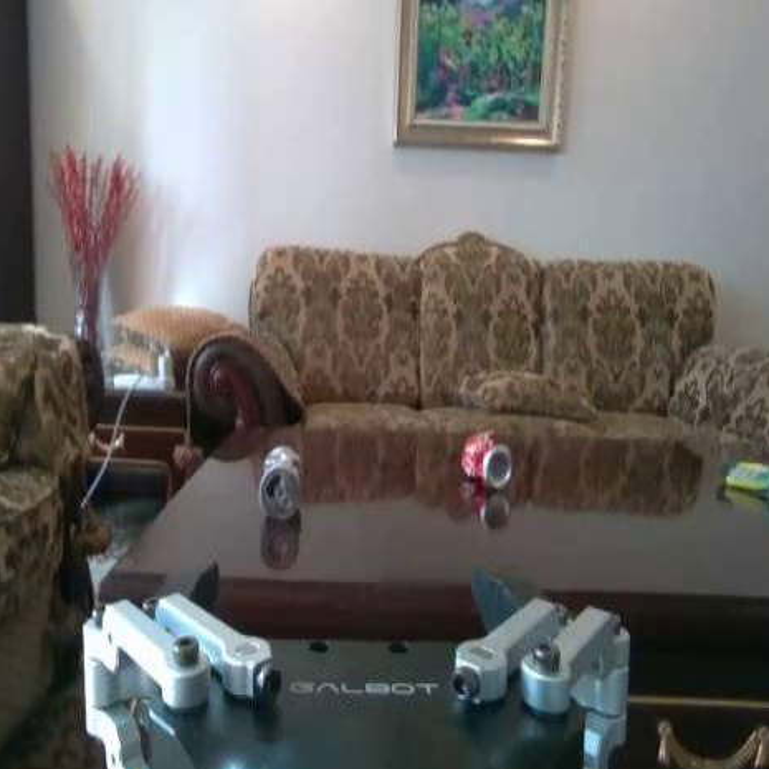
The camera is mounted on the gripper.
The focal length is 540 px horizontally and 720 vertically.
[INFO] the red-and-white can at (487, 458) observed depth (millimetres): 886
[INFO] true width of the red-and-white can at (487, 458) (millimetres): 86
